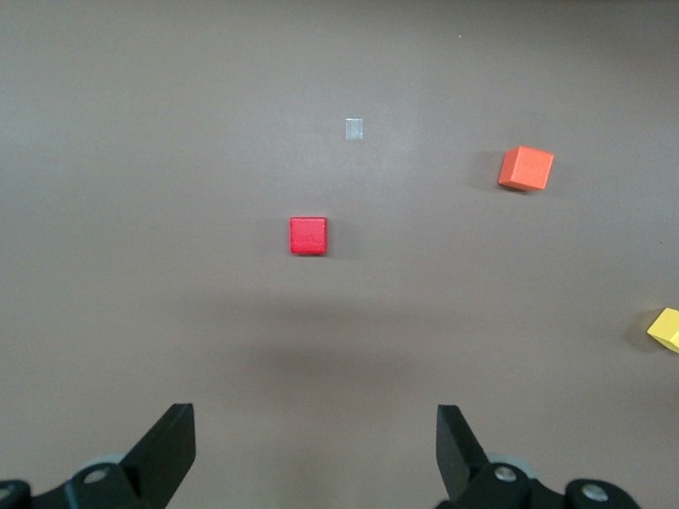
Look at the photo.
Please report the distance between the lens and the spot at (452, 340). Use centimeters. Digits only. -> 63.3
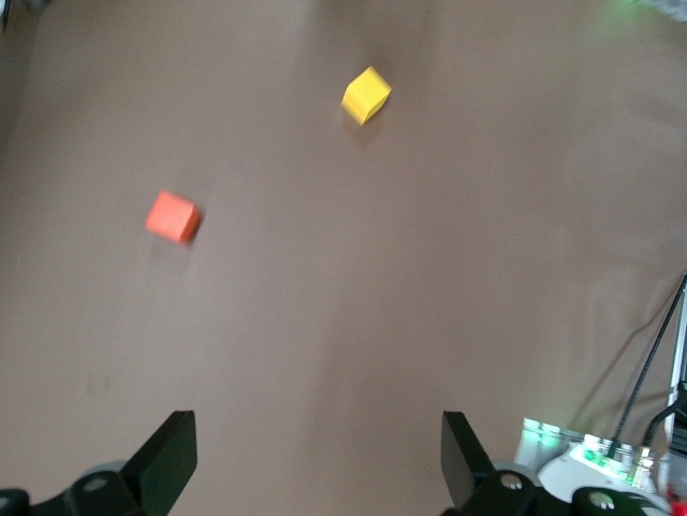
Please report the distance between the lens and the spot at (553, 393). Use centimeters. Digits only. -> 69.4
